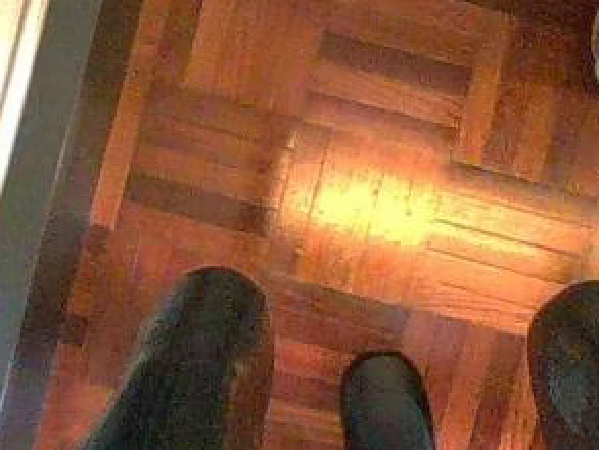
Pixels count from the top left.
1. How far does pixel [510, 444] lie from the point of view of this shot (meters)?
0.632
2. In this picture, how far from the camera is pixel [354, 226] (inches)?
25.3
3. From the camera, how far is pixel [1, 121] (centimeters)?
54.0
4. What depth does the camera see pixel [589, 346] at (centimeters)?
8.2
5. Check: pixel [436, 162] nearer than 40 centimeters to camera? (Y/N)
N
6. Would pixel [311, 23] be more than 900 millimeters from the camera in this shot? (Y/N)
N
